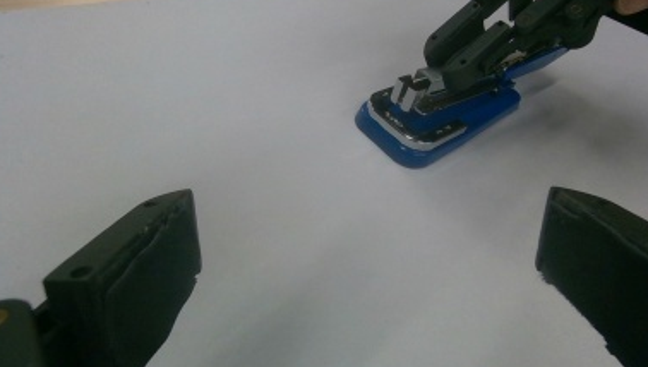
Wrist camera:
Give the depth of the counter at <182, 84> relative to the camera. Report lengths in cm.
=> Approximately 23.7 cm.
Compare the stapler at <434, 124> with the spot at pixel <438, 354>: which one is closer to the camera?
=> The spot at pixel <438, 354> is closer.
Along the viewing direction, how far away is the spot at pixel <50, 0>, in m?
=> Its depth is about 0.308 m.
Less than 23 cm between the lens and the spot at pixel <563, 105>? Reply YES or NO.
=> NO
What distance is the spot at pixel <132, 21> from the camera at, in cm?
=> Close to 27.5 cm.
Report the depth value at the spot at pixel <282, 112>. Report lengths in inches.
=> Estimated at 9.2 in.
